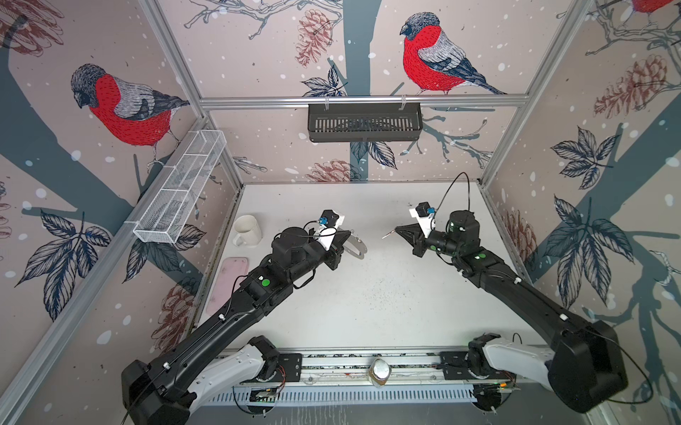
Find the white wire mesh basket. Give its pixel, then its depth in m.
(184, 180), 0.829 m
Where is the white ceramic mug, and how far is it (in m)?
(248, 231), 0.940 m
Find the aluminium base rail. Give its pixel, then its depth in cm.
(319, 368), 75.9 cm
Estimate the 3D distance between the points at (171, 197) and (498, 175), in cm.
130.3
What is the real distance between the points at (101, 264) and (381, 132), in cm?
96.4
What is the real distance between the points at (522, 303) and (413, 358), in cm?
35.7
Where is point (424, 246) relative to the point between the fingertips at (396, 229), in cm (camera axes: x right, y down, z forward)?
6.3, 4.1, -7.2
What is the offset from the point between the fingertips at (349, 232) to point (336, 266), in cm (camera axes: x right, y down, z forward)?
-3.3, 7.3, -7.0
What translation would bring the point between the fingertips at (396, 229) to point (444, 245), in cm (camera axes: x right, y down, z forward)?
10.9, 3.3, -9.6
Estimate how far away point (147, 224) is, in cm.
68.2
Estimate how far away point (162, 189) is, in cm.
74.0
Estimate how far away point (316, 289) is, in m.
0.910
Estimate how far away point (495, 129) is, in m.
1.070
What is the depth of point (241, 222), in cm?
98.4
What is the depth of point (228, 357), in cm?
58.0
